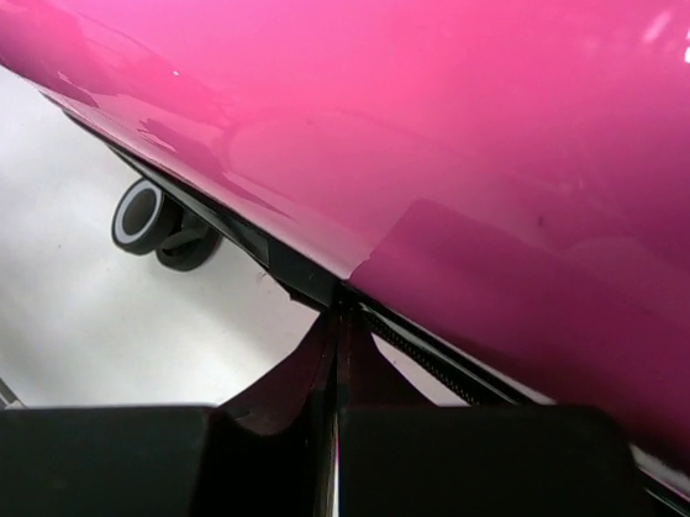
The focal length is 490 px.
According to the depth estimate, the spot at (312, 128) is 0.084 m from the camera.
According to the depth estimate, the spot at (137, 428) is 0.033 m from the camera.
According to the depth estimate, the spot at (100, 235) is 0.409 m from the camera.
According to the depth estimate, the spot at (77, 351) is 0.382 m from the camera.
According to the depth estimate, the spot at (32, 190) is 0.471 m from the camera.
